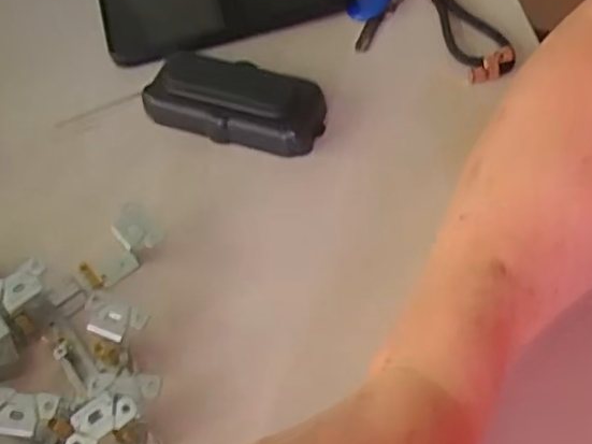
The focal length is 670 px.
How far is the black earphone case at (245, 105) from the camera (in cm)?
39.9
